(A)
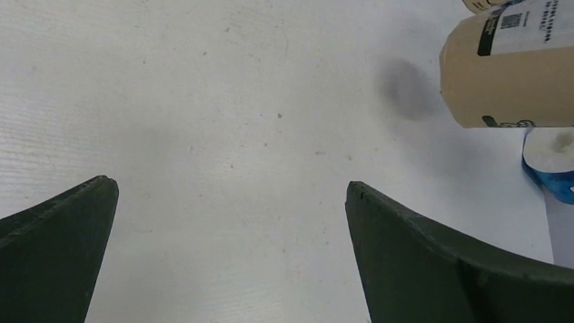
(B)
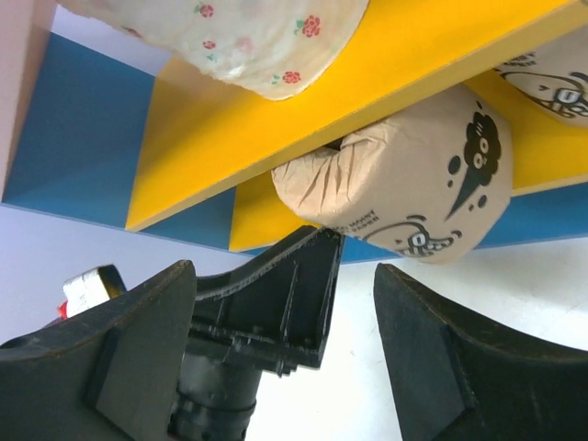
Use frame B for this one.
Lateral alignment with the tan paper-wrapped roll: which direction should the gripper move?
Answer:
Right
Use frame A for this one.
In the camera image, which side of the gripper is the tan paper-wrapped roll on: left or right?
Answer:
Right
